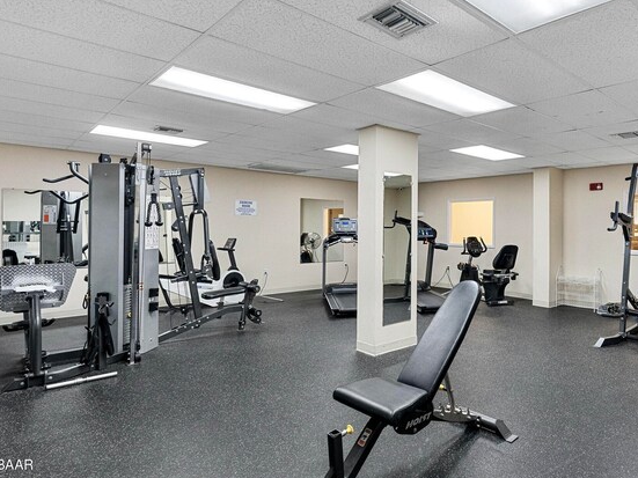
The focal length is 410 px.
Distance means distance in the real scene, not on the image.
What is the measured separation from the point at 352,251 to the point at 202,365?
18.7ft

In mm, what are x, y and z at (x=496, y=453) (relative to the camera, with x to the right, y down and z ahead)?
(1026, 1243, 2383)

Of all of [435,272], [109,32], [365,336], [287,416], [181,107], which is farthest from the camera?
[435,272]

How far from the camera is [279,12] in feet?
6.57

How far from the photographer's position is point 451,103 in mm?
3547

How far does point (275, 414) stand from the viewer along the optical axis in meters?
2.83

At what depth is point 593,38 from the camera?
7.44ft

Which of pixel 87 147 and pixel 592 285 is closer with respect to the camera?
pixel 87 147

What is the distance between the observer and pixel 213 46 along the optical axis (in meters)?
2.40

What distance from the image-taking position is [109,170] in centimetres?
378

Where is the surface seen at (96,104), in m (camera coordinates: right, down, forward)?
(-1.92, -1.16, 3.48)

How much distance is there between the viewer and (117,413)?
2808 millimetres

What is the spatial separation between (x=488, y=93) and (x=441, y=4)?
144 centimetres

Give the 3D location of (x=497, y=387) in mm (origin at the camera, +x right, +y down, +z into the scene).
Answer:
(1473, 1226, 3399)

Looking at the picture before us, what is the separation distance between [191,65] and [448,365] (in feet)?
7.87

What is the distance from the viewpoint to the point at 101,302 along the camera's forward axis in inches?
143

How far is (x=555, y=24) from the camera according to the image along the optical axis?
213cm

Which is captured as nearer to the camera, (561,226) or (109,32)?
(109,32)

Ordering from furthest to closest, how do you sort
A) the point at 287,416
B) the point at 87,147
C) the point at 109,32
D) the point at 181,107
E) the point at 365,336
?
the point at 87,147 → the point at 365,336 → the point at 181,107 → the point at 287,416 → the point at 109,32

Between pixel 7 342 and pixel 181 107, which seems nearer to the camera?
pixel 181 107

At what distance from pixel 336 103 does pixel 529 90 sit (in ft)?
4.85

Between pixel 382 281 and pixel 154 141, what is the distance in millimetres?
3292

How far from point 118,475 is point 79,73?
2541 millimetres
